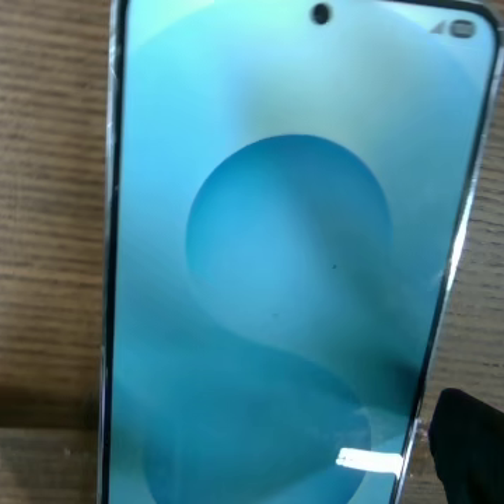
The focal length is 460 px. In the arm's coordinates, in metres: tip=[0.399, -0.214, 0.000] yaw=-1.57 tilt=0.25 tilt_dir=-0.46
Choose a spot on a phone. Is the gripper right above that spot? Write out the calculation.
Phone: at (300, 107)
Going straight down, the gripper lands at: (210, 413)
Error right in the image ≈ 0.015 m
Error up in the image ≈ 0.062 m
Image right, in the arm's axes = (cos(yaw), sin(yaw)) = (cos(-1.57), sin(-1.57)) = (0.001, -1.000)
Image up, in the arm's axes = (-sin(yaw), cos(yaw)) = (1.000, 0.001)
Move = error right · image right + error up · image up = 0.015 · (0.001, -1.000) + 0.062 · (1.000, 0.001) = (0.062, -0.015) m
Goal = tip + move = (0.399, -0.214) + (0.062, -0.015) = (0.461, -0.229) m
Length of the move = √(0.062² + (-0.015)²) = 0.064 m
Lined up (within 0.02 m)? 0.064 ≥ 0.02, so no
